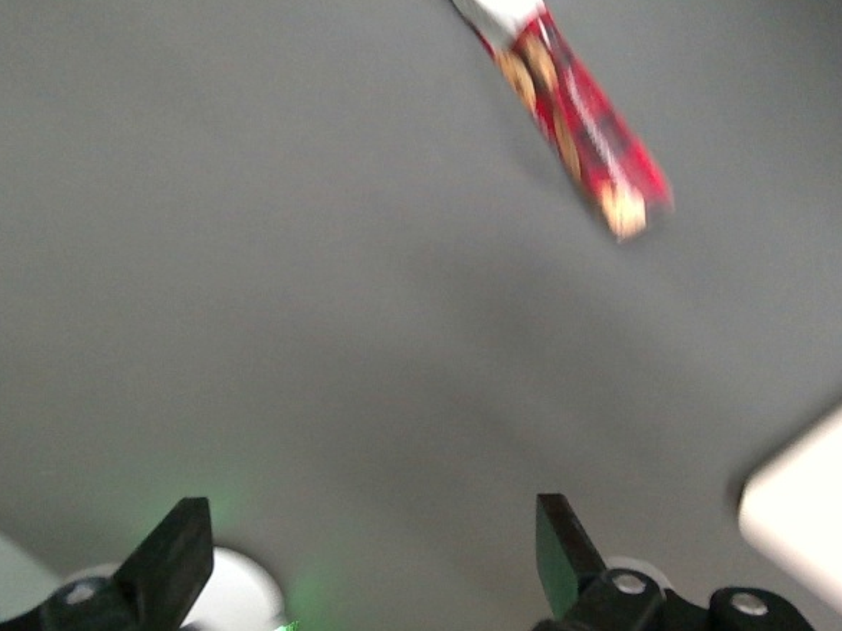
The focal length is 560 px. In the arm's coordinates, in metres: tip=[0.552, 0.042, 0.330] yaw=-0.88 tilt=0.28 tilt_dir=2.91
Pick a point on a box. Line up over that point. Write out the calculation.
Box: at (558, 97)
Where the gripper would land: (481, 253)
Gap right in the picture: about 0.054 m
Gap up in the picture: about 0.122 m
Picture right, in the arm's axes = (cos(yaw), sin(yaw)) = (cos(-0.88), sin(-0.88)) = (0.637, -0.771)
Picture up, in the arm's axes = (-sin(yaw), cos(yaw)) = (0.771, 0.637)
Move = gap right * picture right + gap up * picture up = 0.054 * (0.637, -0.771) + 0.122 * (0.771, 0.637) = (0.128, 0.036) m
New position = tip + move = (0.552, 0.042) + (0.128, 0.036) = (0.680, 0.078) m
Distance to move = sqrt(0.128^2 + 0.036^2) = 0.133 m
Lined up already (within 0.02 m)? 0.133 >= 0.02, so no
